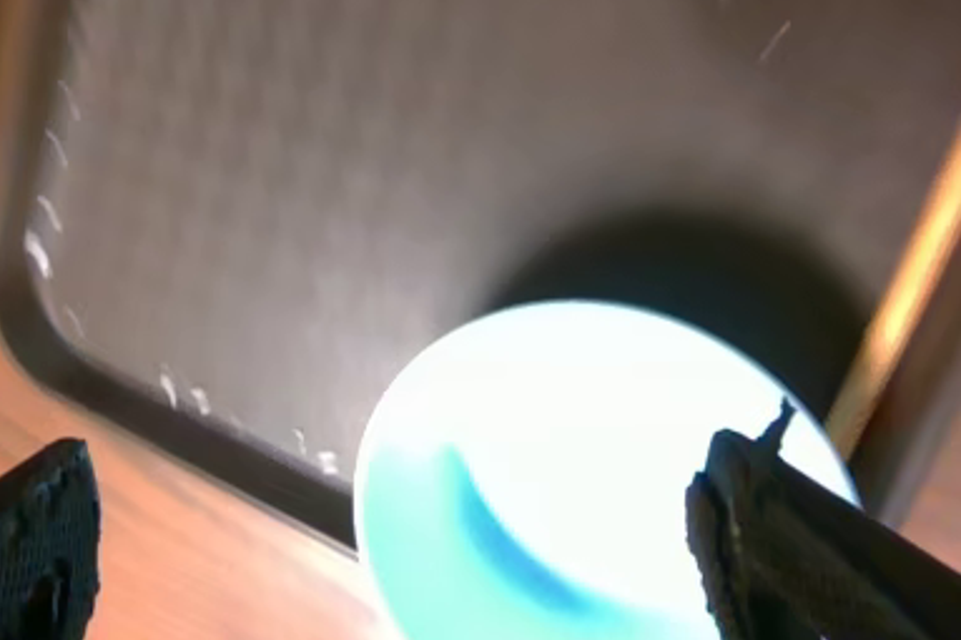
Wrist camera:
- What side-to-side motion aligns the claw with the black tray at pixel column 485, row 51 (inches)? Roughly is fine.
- Right 1in
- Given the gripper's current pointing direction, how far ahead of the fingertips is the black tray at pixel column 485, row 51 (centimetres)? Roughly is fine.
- Roughly 17cm
